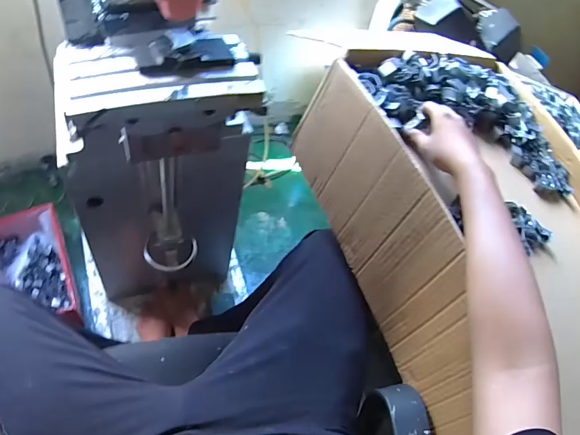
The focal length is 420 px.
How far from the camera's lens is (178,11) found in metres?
0.369

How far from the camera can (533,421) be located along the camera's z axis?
0.802 ft

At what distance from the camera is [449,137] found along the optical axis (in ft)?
1.657

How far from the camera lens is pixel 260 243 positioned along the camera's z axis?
55.04 inches

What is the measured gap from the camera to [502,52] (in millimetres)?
1188

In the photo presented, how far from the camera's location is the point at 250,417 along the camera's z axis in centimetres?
46.7

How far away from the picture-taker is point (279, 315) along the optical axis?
0.567 m

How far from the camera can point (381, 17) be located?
139.0 cm

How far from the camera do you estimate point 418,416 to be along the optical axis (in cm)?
45.6
